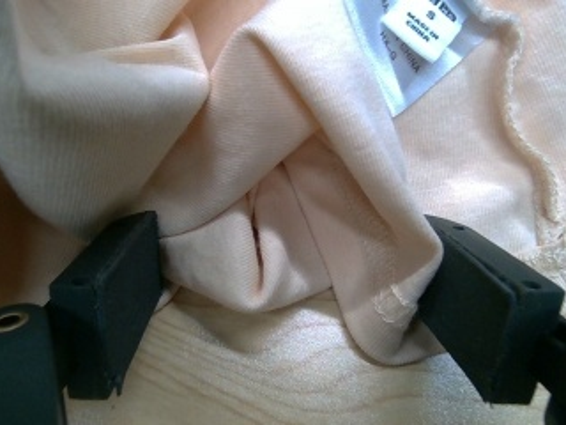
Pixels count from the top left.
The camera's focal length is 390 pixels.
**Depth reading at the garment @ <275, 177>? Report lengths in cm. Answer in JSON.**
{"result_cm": 8.7}

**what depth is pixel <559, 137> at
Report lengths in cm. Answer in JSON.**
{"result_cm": 10.1}

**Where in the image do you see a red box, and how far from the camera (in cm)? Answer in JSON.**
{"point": null, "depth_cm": null}

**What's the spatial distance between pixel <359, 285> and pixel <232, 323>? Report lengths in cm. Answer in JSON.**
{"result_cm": 3.7}

